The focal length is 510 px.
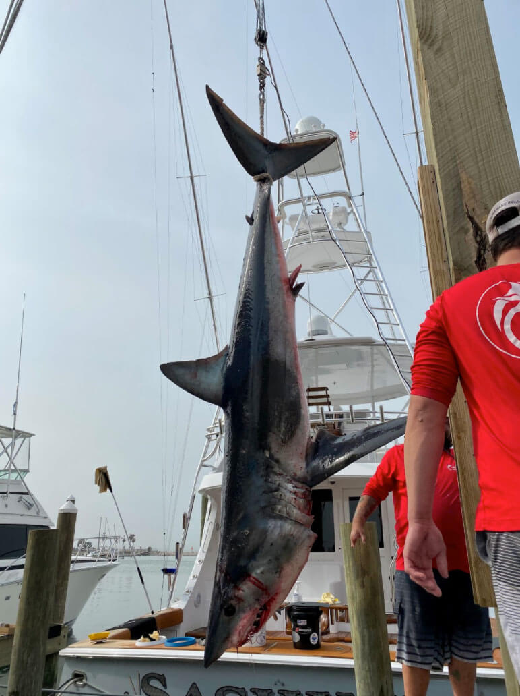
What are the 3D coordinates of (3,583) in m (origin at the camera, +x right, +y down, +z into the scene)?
(-5.06, 4.63, 10.13)

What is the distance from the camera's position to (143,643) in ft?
14.4

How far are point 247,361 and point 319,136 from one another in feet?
23.3

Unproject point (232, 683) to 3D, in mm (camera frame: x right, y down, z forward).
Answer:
(-216, 2587, 3975)

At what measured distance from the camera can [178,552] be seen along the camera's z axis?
23.0ft

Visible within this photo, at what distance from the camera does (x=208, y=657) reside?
1.11 m

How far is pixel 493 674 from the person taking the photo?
3.51m

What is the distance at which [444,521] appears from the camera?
7.66 ft

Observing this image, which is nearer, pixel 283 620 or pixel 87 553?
pixel 283 620

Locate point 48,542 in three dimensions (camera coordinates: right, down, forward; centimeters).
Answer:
(-154, 142, 377)

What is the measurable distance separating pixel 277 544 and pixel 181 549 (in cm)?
562

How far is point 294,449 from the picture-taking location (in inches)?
51.9

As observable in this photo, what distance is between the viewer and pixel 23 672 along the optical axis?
11.6 ft

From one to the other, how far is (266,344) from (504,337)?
2.26 ft

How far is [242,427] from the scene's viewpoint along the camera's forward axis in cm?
135

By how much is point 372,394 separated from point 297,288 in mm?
7451

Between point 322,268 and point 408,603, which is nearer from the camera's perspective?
point 408,603

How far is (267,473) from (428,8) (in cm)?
131

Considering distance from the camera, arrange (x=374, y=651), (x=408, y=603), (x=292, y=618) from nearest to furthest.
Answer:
1. (x=408, y=603)
2. (x=374, y=651)
3. (x=292, y=618)

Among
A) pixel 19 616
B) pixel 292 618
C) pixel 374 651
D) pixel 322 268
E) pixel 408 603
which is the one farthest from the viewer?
pixel 322 268

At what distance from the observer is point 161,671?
4.16 metres

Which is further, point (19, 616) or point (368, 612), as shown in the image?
point (19, 616)

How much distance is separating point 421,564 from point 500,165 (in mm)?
938
